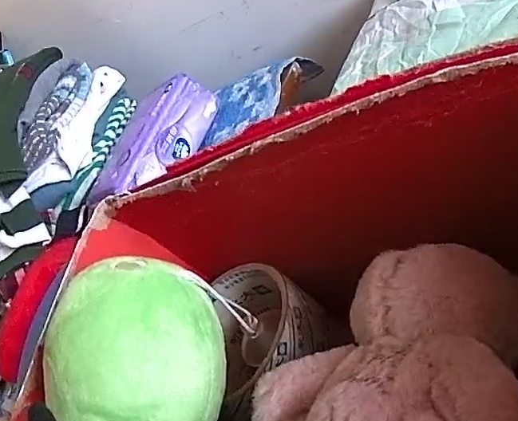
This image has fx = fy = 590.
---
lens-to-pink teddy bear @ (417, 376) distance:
16.5 cm
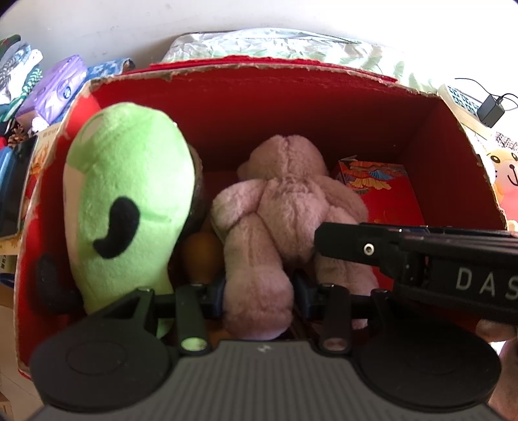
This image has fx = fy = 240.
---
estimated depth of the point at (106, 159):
7.9 cm
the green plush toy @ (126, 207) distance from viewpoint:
8.3 cm
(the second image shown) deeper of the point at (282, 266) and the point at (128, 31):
the point at (128, 31)
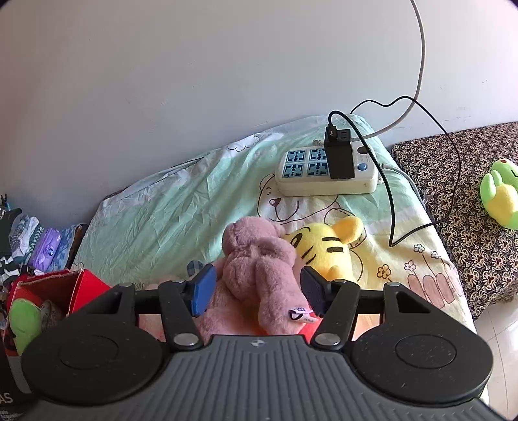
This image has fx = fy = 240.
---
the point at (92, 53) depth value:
37.2 cm
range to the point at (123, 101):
48.1 cm
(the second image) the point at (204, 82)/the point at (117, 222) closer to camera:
the point at (117, 222)
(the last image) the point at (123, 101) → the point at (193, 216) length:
34.6 cm
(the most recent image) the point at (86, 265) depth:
47.0 cm
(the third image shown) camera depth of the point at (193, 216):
45.5 cm
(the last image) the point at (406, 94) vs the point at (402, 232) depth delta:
19.6 cm
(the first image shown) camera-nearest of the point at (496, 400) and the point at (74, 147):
the point at (496, 400)
